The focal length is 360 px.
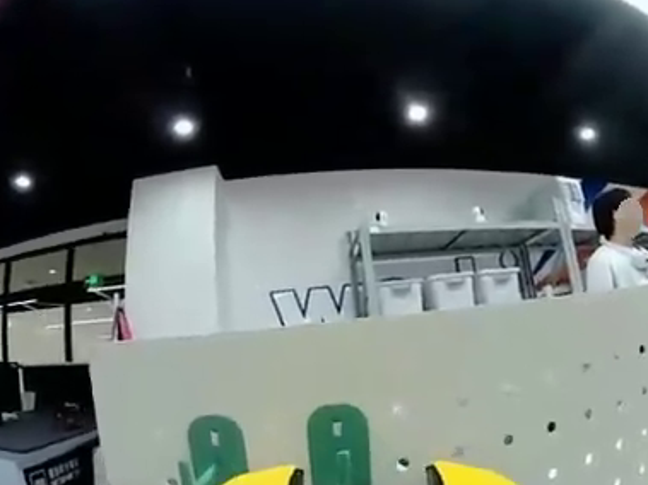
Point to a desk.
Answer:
[24, 472]

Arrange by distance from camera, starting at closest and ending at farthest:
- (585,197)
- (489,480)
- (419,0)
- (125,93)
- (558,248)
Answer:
(489,480) → (419,0) → (125,93) → (558,248) → (585,197)

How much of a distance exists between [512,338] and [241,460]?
0.429ft

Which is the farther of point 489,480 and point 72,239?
point 72,239

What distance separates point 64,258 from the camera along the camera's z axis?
121.21 inches

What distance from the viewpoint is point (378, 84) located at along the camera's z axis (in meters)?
2.494

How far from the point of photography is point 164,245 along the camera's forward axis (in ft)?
7.878

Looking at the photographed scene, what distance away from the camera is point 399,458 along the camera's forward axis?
0.128 meters

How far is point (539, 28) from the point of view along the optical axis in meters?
1.885

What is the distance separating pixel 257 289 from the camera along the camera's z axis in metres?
2.601

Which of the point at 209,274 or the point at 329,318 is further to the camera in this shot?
the point at 329,318

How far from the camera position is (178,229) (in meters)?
2.440

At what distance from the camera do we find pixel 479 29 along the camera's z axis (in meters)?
1.999

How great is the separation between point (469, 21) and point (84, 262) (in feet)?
12.719

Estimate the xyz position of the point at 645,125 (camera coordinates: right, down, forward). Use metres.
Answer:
(3.214, -1.407, 2.481)

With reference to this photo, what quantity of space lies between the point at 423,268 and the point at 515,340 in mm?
2628

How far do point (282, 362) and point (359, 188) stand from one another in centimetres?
282.5

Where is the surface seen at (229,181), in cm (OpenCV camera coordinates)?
(-77.6, -51.4, 290.1)
